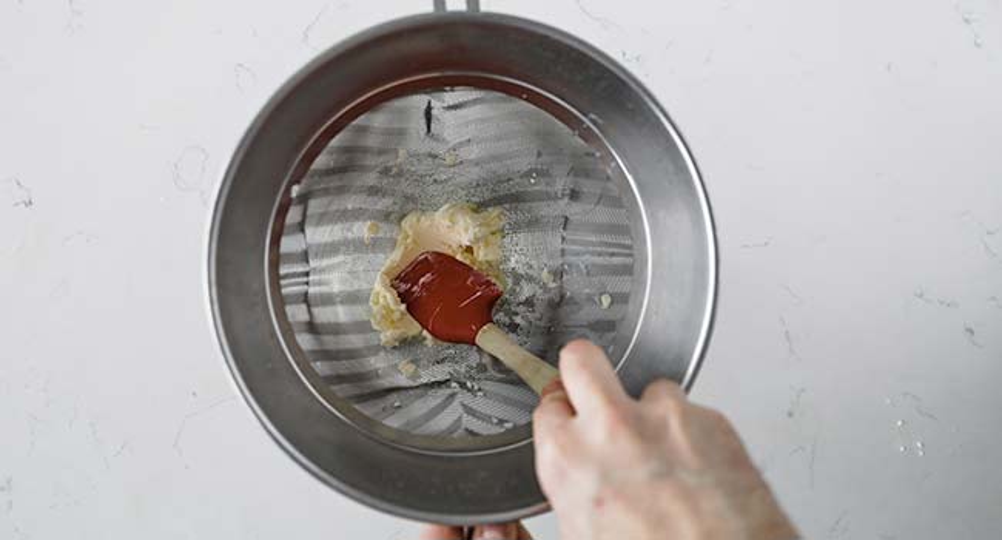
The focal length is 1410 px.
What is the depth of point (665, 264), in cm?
62.9
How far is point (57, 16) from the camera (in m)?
0.724
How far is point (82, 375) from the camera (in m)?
0.709
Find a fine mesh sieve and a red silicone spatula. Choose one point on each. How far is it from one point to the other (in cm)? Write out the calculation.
Fine mesh sieve: pixel (480, 153), depth ~ 66.4 cm
Red silicone spatula: pixel (464, 312), depth ~ 64.5 cm
Offset in the image plane ~ 7.4 cm
Depth offset = 66.4 - 64.5 = 1.9 cm
Total distance = sqrt(offset in the image plane**2 + depth offset**2) = sqrt(7.4**2 + 1.9**2) = 7.6 cm
